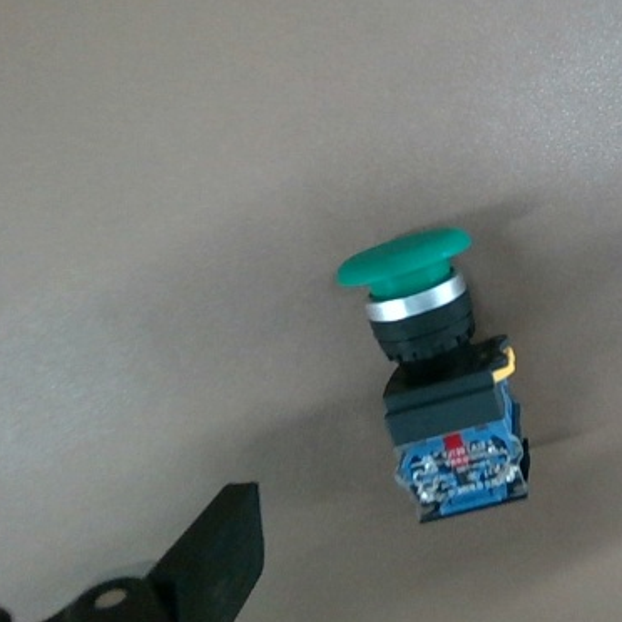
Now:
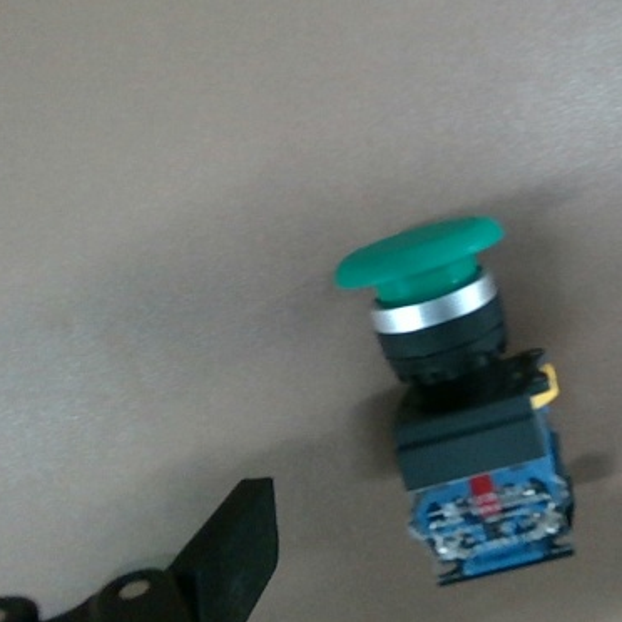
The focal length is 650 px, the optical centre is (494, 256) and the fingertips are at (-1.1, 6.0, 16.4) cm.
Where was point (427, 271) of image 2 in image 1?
[410, 272]
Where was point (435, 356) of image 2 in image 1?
[415, 340]
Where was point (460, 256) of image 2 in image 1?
[437, 260]
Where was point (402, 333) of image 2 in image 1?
[389, 321]
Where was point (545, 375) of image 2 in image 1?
[506, 355]
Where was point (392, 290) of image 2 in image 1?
[382, 287]
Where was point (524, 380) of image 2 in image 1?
[488, 359]
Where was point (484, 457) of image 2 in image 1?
[455, 420]
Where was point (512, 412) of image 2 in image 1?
[477, 384]
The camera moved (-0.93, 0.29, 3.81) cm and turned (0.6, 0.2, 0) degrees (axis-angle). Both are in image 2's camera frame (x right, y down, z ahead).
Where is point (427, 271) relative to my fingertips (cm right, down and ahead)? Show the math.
In image 1: (410, 272)
Lens distortion: small
With the camera's turn undone = (410, 272) rotated by (-0.6, -0.2, 0) degrees = (408, 279)
Disparity in x = 408 - 427 = -19 px
Pixels from centre = 408 - 494 = -86 px
Depth = (focal length × move right - pixels from centre × move ahead) / disparity = (650 × (-0.93) - (-86) × 3.81) / (-19) = (-604.5 - (-327.66)) / (-19) = -276.84 / (-19) = 14.6 cm
Right of the camera = (x - centre x) × depth / focal length = (427 - 494) × 14.6 / 650 = -1.5 cm
Down from the camera = (y - centre y) × depth / focal length = (271 - 256) × 14.6 / 650 = 0.3 cm
From the fingertips = (right, down, depth) - fingertips = (-1.5, 0.3, 14.6) - (-1.1, 6.0, 16.4) = (-0.4, -5.7, -1.8) cm
Between the fingers? no
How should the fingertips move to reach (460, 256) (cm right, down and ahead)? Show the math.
In image 1: (437, 260)
Lens distortion: small
With the camera's turn undone = (437, 260) rotated by (-0.6, -0.2, 0) degrees = (435, 267)
Disparity in x = 435 - 460 = -25 px
Pixels from centre = 435 - 494 = -59 px
Depth = (focal length × move right - pixels from centre × move ahead) / disparity = (650 × (-0.93) - (-59) × 3.81) / (-25) = (-604.5 - (-224.79)) / (-25) = -379.71 / (-25) = 15.2 cm
Right of the camera = (x - centre x) × depth / focal length = (460 - 494) × 15.2 / 650 = -0.8 cm
Down from the camera = (y - centre y) × depth / focal length = (256 - 256) × 15.2 / 650 = 0.0 cm
From the fingertips = (right, down, depth) - fingertips = (-0.8, 0.0, 15.2) - (-1.1, 6.0, 16.4) = (0.3, -6.0, -1.2) cm
Between the fingers? no
